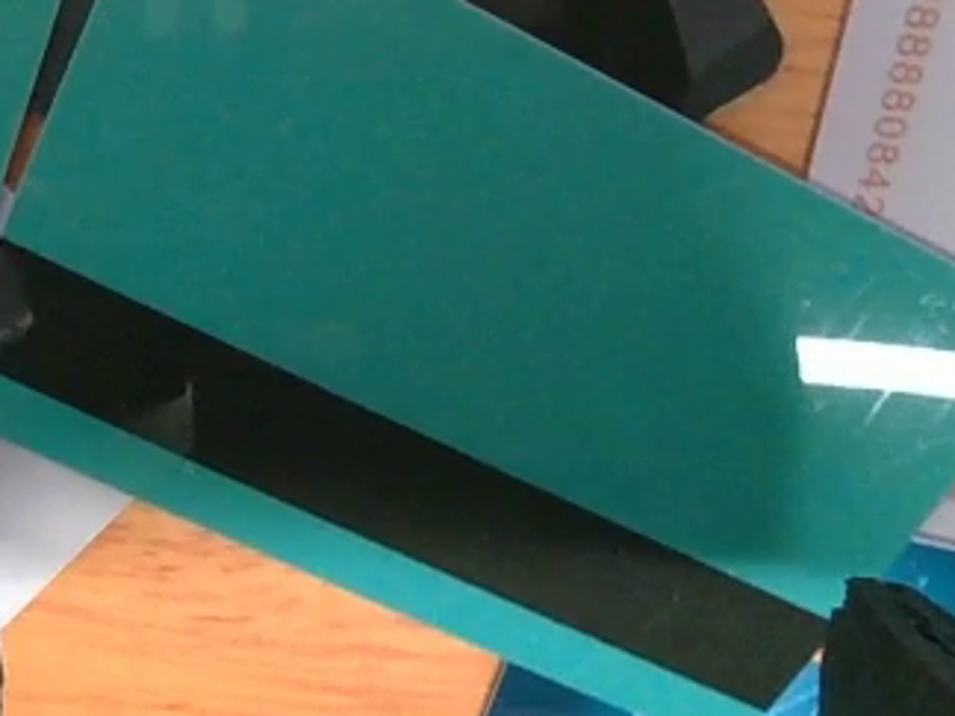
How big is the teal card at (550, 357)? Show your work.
True span ~ 8.5 cm
Edge pixels: (47, 127), (915, 525)
Span in the image = sqrt((915 - 47)**2 + (525 - 127)**2) = 955 px
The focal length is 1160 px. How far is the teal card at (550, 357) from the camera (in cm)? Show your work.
Depth = focal length * true span / span in the image = 1160 * 8.5 / 955 = 10.3 cm
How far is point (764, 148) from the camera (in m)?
0.09
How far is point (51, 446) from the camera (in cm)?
10.4
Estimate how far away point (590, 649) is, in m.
0.11
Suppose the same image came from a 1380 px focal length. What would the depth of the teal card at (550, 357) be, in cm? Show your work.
Depth = focal length * true span / span in the image = 1380 * 8.5 / 955 = 12.3 cm
